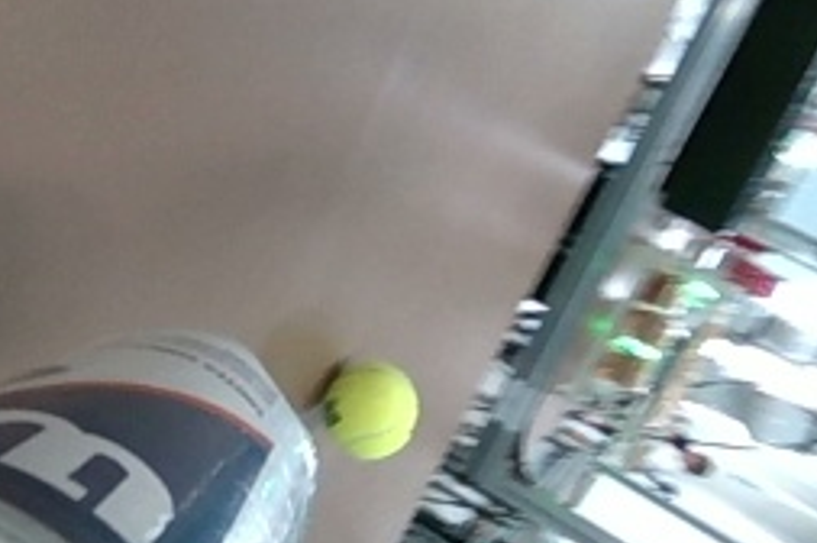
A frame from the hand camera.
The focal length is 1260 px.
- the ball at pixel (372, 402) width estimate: 6.5cm.
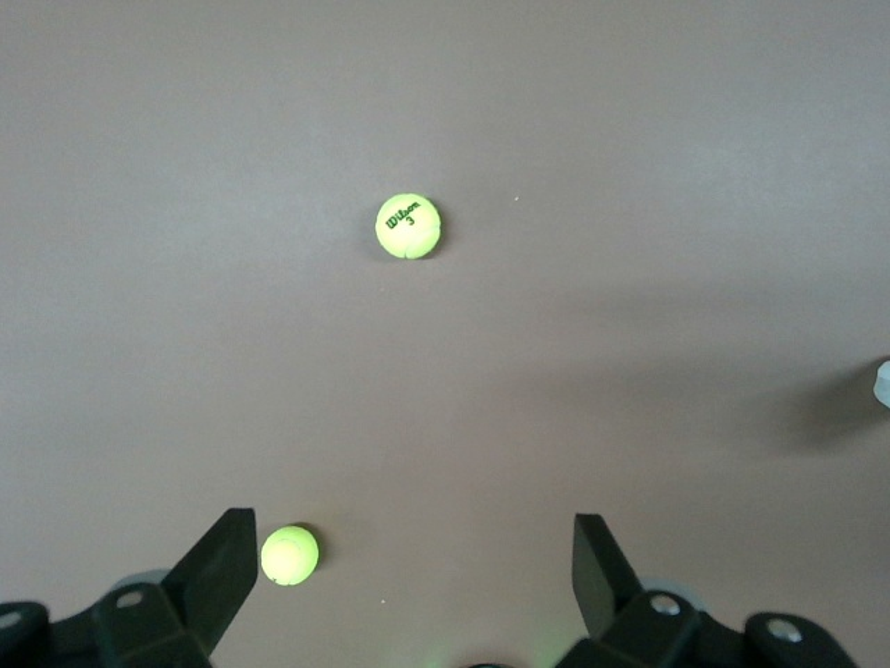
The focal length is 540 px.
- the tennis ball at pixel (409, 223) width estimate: 6.6cm.
